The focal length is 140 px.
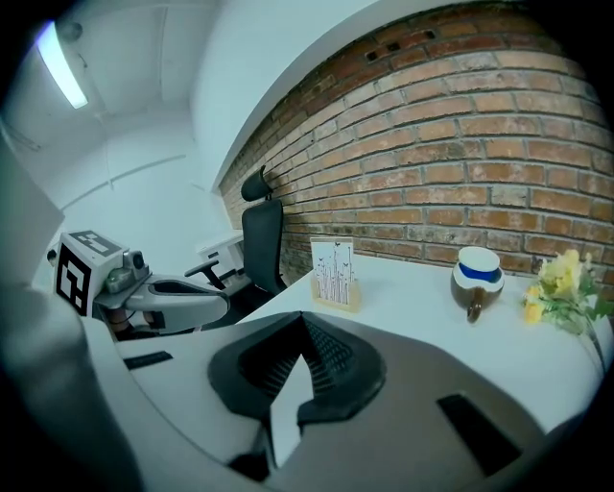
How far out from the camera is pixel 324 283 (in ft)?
0.98

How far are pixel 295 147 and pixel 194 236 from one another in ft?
6.93

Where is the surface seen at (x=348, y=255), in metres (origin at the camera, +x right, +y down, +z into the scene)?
(0.076, 0.021, 0.252)

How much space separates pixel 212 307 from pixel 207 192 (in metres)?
2.47

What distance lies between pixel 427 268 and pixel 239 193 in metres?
1.58

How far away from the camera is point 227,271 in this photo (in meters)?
2.22

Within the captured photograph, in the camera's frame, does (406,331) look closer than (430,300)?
Yes

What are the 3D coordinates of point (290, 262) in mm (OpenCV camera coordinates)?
(-122, 150, 1114)

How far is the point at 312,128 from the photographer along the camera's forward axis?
50.7 cm

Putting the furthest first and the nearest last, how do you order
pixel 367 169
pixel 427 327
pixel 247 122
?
pixel 247 122
pixel 367 169
pixel 427 327

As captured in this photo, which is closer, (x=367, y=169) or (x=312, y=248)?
(x=312, y=248)

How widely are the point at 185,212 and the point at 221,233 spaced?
0.64 m

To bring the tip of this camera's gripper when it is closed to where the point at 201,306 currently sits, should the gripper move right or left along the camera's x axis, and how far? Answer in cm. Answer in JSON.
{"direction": "left", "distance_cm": 9.3}

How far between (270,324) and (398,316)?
239mm

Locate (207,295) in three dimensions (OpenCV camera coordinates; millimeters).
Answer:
(-104, 55, 132)

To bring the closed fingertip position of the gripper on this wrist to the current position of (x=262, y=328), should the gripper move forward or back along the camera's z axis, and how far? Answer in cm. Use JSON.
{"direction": "back", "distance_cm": 2.5}

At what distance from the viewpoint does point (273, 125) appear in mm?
647

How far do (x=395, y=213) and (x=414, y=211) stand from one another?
62 millimetres

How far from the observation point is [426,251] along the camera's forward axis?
15.30 inches

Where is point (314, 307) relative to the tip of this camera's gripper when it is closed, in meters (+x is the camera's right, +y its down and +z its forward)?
(0.025, 0.088, 0.194)

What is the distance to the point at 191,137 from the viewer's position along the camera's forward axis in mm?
1618

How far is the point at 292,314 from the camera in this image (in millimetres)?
103

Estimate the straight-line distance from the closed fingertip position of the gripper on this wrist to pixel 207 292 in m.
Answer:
0.11

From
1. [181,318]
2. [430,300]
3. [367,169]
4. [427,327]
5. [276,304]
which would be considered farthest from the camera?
[367,169]

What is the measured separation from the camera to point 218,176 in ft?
4.40

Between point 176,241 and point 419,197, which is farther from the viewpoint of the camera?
point 176,241

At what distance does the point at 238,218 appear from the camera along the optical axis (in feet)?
5.69
